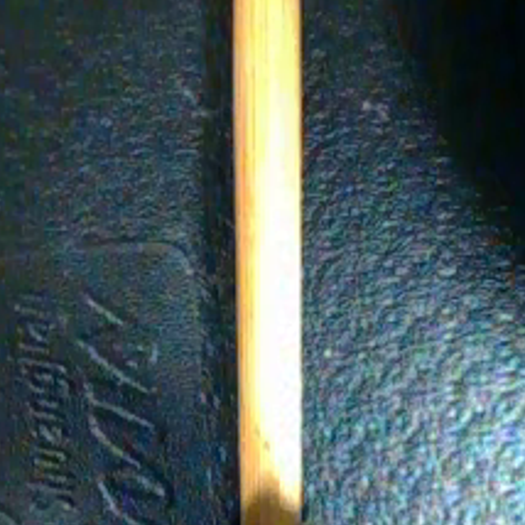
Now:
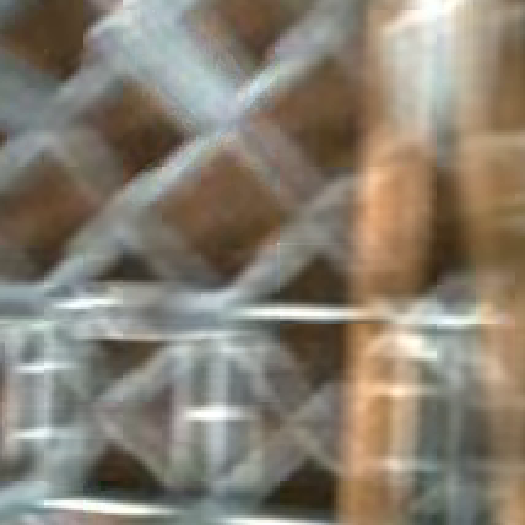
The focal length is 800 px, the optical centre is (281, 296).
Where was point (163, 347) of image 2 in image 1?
out of view
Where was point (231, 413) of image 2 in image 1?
out of view
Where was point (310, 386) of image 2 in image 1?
out of view
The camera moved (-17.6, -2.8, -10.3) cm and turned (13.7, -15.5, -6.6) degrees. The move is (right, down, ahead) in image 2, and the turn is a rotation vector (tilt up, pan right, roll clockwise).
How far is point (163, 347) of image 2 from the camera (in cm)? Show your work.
Same point in image 1: out of view, so can't triangulate
Depth by eye: about 22.1 cm
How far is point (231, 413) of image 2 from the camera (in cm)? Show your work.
Same point in image 1: out of view, so can't triangulate
Depth by eye: about 21.8 cm
